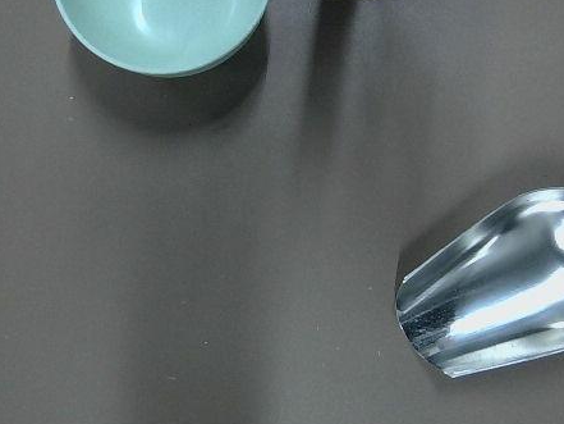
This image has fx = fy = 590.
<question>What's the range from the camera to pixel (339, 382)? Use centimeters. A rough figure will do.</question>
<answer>The range from the camera to pixel (339, 382) is 39 centimeters.</answer>
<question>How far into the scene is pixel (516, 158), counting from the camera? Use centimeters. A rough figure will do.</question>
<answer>Seen from the camera, pixel (516, 158) lies at a depth of 39 centimeters.</answer>
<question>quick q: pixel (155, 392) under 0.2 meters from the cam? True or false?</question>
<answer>false</answer>
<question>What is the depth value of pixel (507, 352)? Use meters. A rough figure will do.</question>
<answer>Pixel (507, 352) is at a depth of 0.37 meters.</answer>
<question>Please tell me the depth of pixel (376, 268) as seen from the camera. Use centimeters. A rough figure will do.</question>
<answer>Pixel (376, 268) is at a depth of 39 centimeters.</answer>
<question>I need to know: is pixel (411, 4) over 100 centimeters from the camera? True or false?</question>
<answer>false</answer>
